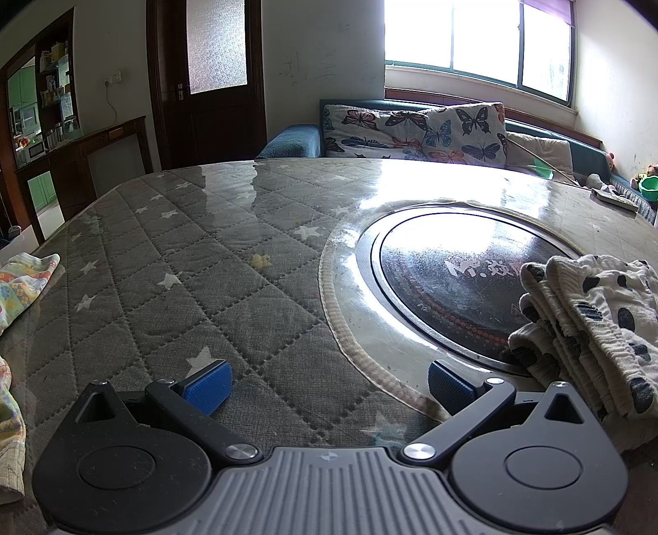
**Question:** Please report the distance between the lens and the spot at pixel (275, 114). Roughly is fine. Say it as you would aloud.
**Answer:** One hundred seventy-nine centimetres

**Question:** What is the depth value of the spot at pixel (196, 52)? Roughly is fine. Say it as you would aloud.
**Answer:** One hundred sixty-nine centimetres

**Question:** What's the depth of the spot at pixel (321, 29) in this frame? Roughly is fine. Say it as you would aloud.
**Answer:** One hundred forty-two centimetres

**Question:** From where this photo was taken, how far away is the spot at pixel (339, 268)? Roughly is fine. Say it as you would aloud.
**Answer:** Twenty-five centimetres

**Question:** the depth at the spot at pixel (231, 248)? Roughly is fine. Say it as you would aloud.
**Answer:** Twenty-seven centimetres

